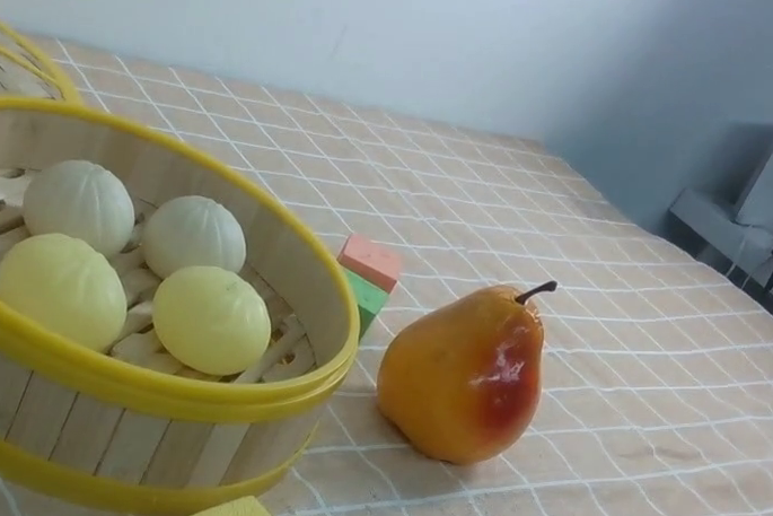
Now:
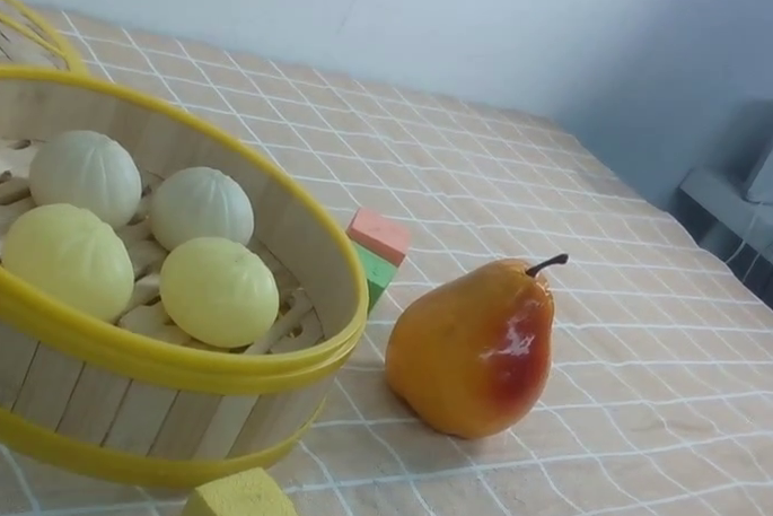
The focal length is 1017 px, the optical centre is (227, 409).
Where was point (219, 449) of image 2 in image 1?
[211, 477]
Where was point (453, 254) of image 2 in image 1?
[443, 279]
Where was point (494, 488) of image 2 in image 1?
[485, 513]
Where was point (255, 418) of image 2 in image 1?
[247, 446]
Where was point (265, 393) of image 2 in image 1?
[257, 421]
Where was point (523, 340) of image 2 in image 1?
[512, 367]
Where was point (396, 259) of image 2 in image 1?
[387, 284]
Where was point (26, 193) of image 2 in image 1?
[20, 222]
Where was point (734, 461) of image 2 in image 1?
[724, 485]
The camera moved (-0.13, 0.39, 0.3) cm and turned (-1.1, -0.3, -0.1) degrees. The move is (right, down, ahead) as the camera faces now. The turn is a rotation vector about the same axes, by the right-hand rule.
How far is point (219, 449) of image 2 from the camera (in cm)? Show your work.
Match in image 1: (211, 477)
Lens distortion: small
With the camera's turn undone = (211, 477) rotated by (1.1, 0.3, 0.1) degrees = (216, 457)
Shift in y = 457 - 449 = 8 px, too small to triangulate
Depth by eye ≈ 41.1 cm
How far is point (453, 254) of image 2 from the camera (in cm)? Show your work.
Match in image 1: (443, 279)
Lens distortion: small
With the camera's turn undone = (443, 279) rotated by (1.1, 0.3, 0.1) degrees = (449, 259)
Shift in y = 259 - 254 = 5 px, too small to triangulate
Depth by eye ≈ 72.4 cm
